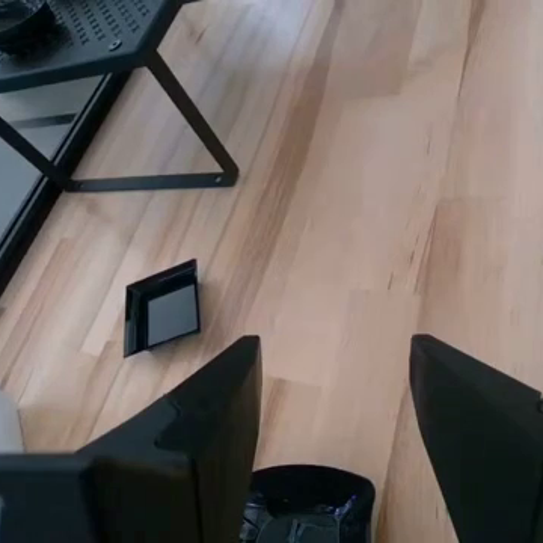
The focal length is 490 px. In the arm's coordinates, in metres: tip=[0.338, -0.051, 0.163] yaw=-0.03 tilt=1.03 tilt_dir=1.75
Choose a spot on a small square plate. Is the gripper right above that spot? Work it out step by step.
Small square plate: at (162, 315)
Going straight down, the gripper lands at: (431, 510)
Error right in the image ~ -0.172 m
Error up in the image ~ 0.143 m
Image right, in the arm's axes = (cos(yaw), sin(yaw)) = (cos(-0.03), sin(-0.03)) = (1.000, -0.030)
Image up, in the arm's axes = (-sin(yaw), cos(yaw)) = (0.030, 1.000)
Move = error right * image right + error up * image up = -0.172 * (1.000, -0.030) + 0.143 * (0.030, 1.000) = (-0.168, 0.148) m
New position = tip + move = (0.338, -0.051) + (-0.168, 0.148) = (0.170, 0.097) m
Length of the move = sqrt((-0.168)**2 + 0.148**2) = 0.224 m
Lined up (within 0.02 m)? 0.224 >= 0.02, so no
